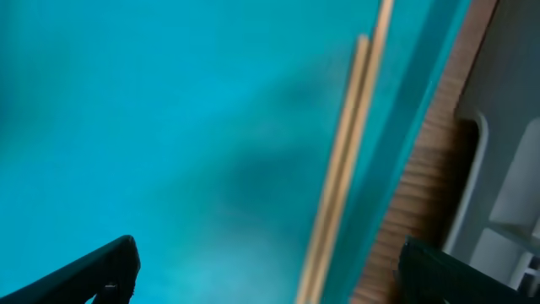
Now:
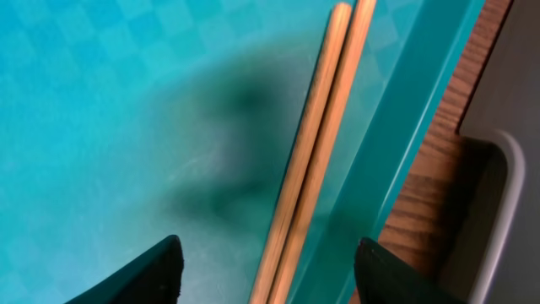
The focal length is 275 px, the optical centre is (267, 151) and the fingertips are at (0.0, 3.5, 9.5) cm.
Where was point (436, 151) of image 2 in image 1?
[440, 129]
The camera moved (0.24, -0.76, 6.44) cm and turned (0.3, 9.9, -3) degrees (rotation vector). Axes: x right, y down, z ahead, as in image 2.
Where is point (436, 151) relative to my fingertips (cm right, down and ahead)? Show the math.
Match in image 1: (440, 129)
Lens distortion: small
Without the rotation = (440, 129) rotated by (-0.3, -9.9, 3) degrees = (380, 139)
Parallax in x = 380 − 436 = -56 px
Pixels from centre = 380 − 267 = 113 px
Depth = (focal length × move right − pixels from centre × move ahead) ÷ parallax = (275 × 0.24 − 113 × 6.44) ÷ (-56) = (66 − 727.72) ÷ (-56) = -661.72 ÷ (-56) = 11.8 cm
Right of the camera = (x − centre x) × depth ÷ focal length = (436 − 267) × 11.8 ÷ 275 = 7.3 cm
Down from the camera = (y − centre y) × depth ÷ focal length = (151 − 151) × 11.8 ÷ 275 = 0.0 cm
From the fingertips = (right, down, depth) − fingertips = (7.3, 0.0, 11.8) − (0.0, 3.5, 9.5) = (7.3, -3.5, 2.3) cm
Between the fingers? no
